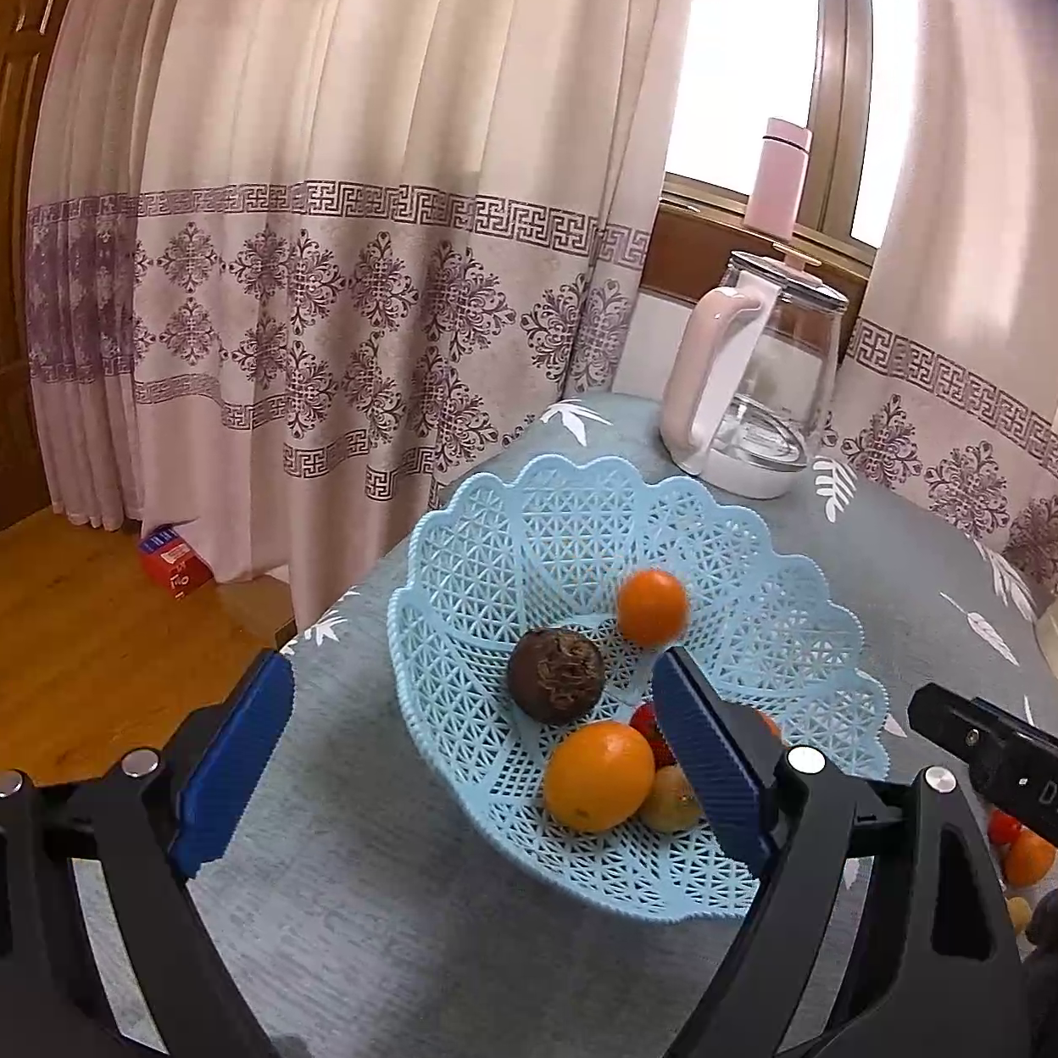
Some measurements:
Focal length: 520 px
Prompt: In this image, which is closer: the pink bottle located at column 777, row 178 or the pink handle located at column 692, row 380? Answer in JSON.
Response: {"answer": "pink handle"}

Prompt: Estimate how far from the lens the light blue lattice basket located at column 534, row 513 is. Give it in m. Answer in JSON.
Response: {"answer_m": 0.248}

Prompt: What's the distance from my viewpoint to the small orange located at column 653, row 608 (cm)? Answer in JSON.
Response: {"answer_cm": 22.0}

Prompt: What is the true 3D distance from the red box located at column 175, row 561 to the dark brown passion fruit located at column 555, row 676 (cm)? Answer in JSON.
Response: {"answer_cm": 118.6}

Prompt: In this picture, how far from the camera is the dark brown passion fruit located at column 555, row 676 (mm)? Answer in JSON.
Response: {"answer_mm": 193}

